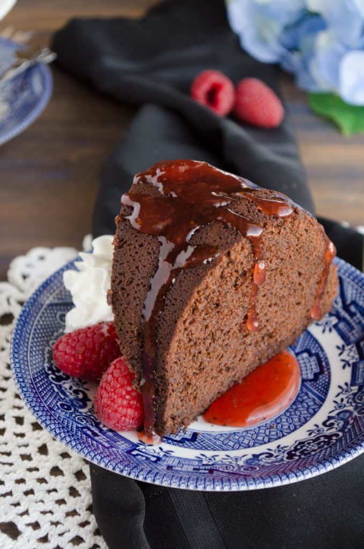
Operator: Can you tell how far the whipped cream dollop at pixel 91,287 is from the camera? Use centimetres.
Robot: About 40.6 centimetres.
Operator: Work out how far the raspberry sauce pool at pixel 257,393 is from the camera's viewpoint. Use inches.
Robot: 15.4 inches.
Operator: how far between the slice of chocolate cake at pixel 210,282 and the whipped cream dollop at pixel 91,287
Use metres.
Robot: Estimated: 0.072 metres.
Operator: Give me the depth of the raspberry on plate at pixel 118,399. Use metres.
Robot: 0.363 metres or so.
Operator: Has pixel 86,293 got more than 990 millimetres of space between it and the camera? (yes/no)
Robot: No.
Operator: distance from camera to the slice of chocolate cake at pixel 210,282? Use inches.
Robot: 13.8 inches, roughly.
